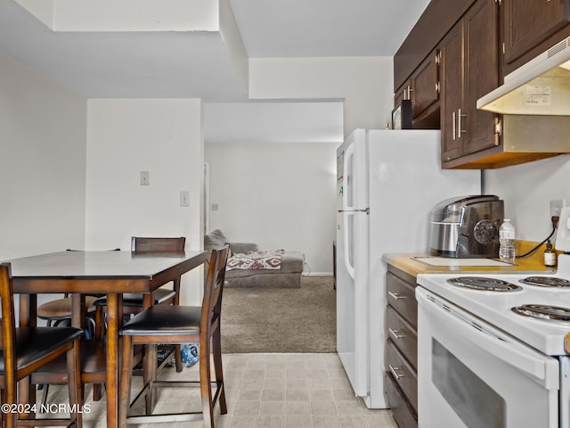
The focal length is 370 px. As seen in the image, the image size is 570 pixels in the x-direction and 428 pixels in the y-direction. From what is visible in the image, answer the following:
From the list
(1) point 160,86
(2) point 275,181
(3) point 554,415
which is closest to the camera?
(3) point 554,415

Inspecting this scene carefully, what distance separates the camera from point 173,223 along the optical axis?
10.8 ft

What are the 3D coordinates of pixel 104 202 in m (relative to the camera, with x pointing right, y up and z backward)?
(-1.60, 0.10, -3.31)

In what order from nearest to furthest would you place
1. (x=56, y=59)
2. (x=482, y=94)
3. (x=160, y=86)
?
(x=482, y=94), (x=56, y=59), (x=160, y=86)

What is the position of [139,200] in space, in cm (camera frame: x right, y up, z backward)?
(-129, 12, -330)

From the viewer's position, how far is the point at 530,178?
180 centimetres

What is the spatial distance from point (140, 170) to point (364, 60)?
216cm

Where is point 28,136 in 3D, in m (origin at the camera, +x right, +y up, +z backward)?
(-1.74, 0.52, -2.52)

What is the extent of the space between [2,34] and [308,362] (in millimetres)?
2814

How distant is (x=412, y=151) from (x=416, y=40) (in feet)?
3.11

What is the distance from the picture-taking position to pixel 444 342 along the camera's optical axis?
1.20 m

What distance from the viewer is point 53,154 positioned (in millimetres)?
2826

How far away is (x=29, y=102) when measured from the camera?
8.38 feet

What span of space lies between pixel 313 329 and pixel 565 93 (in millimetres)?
2777

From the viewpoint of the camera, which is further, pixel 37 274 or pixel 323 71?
pixel 323 71

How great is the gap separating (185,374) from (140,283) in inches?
54.5

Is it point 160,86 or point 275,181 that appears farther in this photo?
point 275,181

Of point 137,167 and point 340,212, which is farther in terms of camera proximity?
point 137,167

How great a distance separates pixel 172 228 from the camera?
3.28 m

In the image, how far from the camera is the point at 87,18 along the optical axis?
2.05m

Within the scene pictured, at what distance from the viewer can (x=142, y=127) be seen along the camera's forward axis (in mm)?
3283

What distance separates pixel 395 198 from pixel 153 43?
5.51 ft

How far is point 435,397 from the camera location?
4.27 ft
